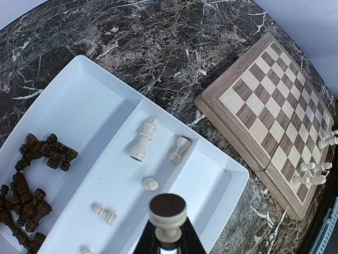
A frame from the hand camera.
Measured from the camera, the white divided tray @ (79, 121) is 8.3 inches away.
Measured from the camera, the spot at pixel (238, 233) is 8.7 inches away.
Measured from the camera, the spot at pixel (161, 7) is 12.0 inches away.
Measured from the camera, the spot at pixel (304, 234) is 9.7 inches away.
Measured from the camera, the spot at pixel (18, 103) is 7.7 inches away.
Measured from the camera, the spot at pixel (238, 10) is 14.7 inches away.
